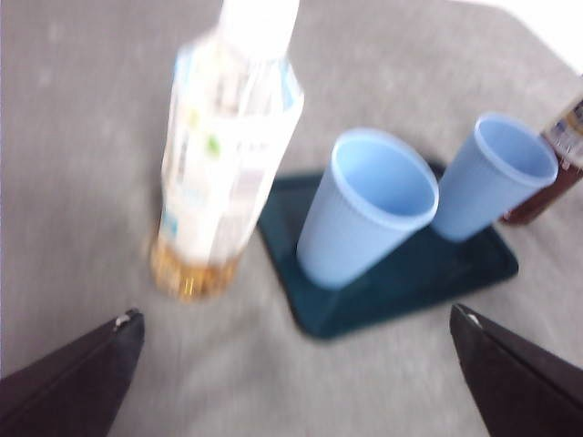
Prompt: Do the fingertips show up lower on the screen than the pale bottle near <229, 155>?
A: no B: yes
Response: B

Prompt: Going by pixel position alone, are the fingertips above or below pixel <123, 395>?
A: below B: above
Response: B

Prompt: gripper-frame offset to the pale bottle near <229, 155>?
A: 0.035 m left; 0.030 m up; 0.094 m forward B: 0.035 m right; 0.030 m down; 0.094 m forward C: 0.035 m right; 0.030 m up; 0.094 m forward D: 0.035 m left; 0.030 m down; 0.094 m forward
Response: A

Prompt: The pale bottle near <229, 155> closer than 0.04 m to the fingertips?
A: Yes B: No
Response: B

